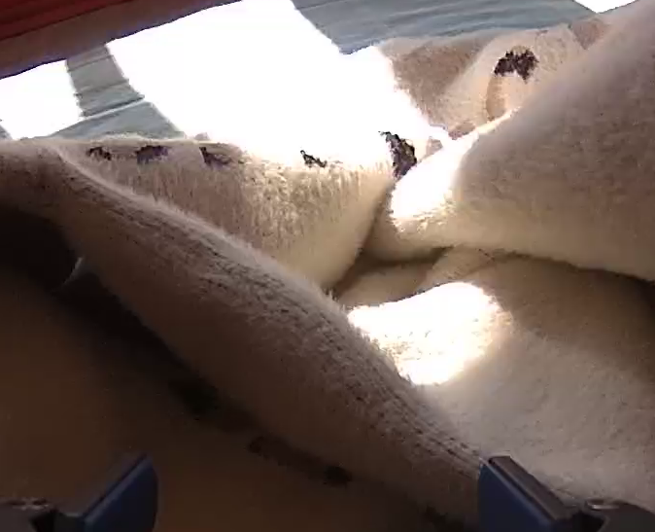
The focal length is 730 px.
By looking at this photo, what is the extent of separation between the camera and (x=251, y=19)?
26.33 inches

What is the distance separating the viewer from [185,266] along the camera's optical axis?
0.635ft

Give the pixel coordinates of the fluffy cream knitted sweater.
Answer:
(519, 265)

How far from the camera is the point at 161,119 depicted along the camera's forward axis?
0.55 metres

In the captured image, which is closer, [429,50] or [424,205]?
[424,205]

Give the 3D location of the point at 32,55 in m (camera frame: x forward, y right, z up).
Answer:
(0.696, -0.308, 0.223)

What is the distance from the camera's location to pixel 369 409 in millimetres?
182

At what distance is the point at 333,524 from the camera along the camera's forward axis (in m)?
0.24

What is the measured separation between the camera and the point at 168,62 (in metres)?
0.63

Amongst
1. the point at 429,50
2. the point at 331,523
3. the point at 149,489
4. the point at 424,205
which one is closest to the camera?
the point at 149,489

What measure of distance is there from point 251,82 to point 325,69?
60 millimetres

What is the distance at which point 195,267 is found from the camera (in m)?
0.19

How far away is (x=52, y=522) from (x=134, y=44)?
2.108 ft

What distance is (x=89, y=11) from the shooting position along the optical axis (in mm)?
757

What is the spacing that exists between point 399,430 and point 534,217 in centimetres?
9.0

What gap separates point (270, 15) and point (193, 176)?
1.400ft

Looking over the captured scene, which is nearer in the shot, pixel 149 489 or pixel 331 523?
pixel 149 489

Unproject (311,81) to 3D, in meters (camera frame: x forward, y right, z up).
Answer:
(0.554, -0.012, 0.144)
